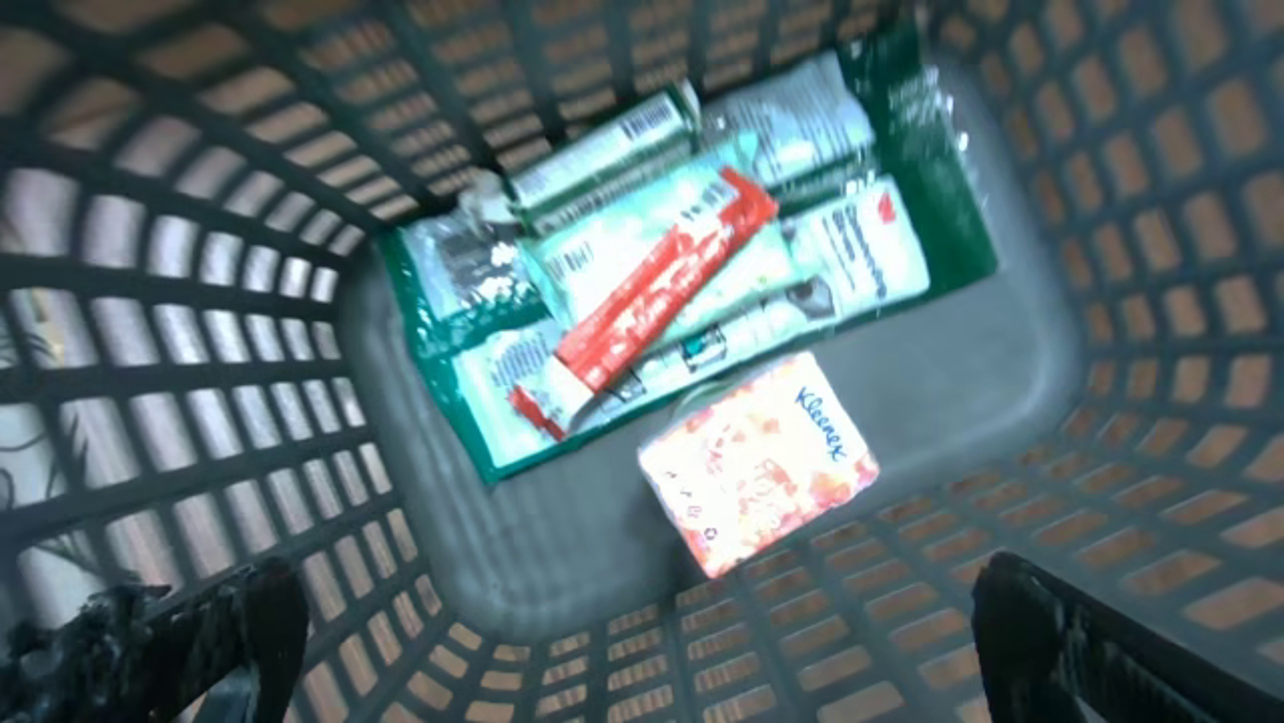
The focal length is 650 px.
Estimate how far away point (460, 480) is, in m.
0.338
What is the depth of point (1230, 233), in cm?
24.1
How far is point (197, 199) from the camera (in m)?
0.230
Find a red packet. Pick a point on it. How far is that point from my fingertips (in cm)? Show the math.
Where the fingertips would meet: at (638, 593), depth ~ 9.5 cm
Red packet: at (733, 211), depth ~ 29.9 cm
Forward = object depth - fingertip depth = 29.9 - 9.5 = 20.4 cm
Right of the fingertips ~ 4.1 cm
Down from the fingertips ~ -10.3 cm
Total distance = sqrt(forward**2 + right**2 + down**2) = sqrt(20.4**2 + 4.1**2 + (-10.3)**2) = 23.2 cm
